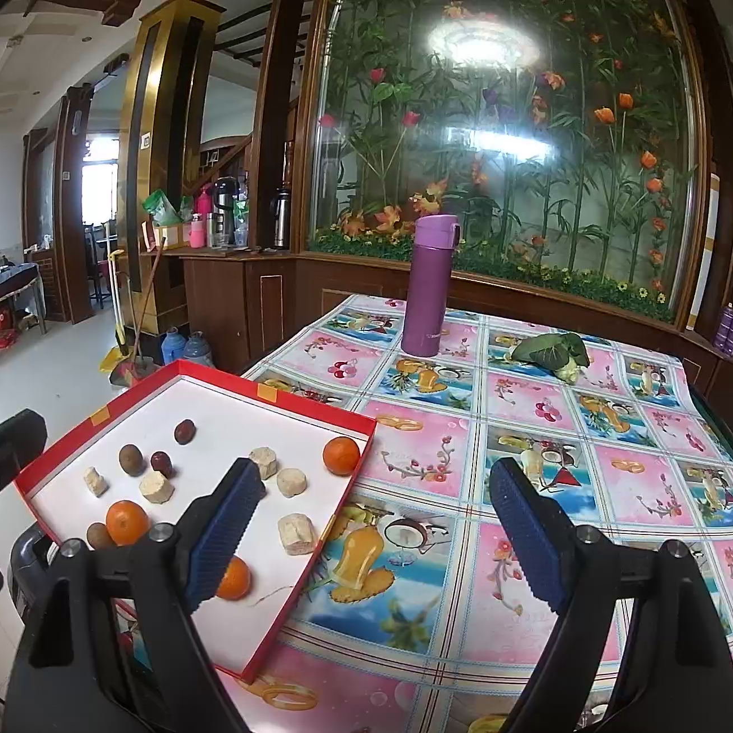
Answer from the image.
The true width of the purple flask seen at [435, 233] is 2 inches.
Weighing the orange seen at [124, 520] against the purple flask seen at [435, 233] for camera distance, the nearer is the orange.
